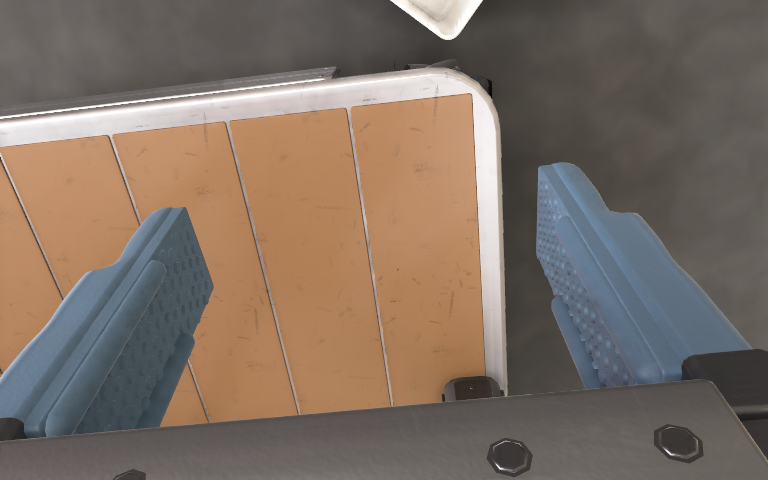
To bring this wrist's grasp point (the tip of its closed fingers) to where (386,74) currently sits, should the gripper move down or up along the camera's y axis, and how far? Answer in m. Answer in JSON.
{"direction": "up", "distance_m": 0.114}

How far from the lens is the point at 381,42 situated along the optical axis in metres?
0.504

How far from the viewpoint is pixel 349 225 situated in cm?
43.2

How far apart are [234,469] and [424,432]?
0.072 ft

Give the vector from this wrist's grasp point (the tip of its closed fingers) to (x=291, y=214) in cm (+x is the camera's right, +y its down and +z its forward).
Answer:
(-6.8, -1.7, 27.6)

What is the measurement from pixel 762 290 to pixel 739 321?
0.044m

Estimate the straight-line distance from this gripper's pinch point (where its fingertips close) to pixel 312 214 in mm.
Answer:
281

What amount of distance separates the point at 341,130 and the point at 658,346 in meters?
0.338

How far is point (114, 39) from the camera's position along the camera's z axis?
0.509 meters

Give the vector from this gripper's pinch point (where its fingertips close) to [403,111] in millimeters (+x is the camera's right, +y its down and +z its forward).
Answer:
(19, -89, 238)

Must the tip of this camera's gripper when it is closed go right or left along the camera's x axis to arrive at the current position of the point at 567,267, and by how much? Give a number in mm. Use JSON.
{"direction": "right", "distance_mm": 47}

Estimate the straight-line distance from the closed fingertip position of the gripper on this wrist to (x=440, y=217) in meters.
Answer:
0.278

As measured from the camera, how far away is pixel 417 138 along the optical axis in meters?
0.400

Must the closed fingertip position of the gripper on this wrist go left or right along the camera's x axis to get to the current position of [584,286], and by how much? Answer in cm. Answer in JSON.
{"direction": "right", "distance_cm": 4.3}

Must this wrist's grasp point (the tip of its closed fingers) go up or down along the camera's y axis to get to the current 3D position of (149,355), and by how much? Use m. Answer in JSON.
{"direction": "down", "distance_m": 0.029}

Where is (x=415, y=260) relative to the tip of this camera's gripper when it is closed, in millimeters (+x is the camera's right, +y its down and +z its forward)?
(31, 20, 291)

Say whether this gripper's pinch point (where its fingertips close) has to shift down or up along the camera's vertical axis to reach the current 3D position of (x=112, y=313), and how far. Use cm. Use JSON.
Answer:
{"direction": "down", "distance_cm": 1.8}

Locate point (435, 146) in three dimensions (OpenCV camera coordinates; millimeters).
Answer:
(38, -69, 402)

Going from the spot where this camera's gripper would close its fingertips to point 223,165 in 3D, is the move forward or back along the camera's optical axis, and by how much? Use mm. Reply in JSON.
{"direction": "forward", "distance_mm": 260}

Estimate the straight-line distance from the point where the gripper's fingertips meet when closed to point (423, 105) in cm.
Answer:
25.5
